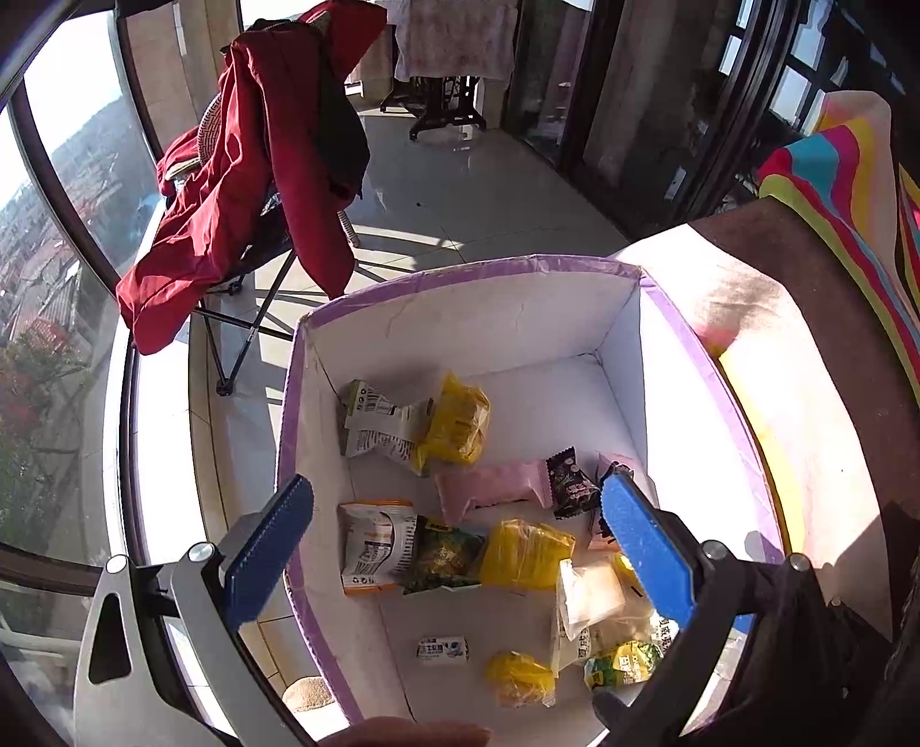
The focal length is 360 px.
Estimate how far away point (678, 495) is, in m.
0.229
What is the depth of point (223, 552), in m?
0.062
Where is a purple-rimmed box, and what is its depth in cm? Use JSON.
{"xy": [460, 270], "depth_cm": 21.0}
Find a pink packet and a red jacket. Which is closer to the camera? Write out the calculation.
Pink packet: pixel (489, 492), depth ≈ 24.4 cm
Red jacket: pixel (242, 173), depth ≈ 38.2 cm
Compare the depths: 24.4 < 38.2
Closer to the camera: pink packet
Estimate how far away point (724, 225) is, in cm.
13.8
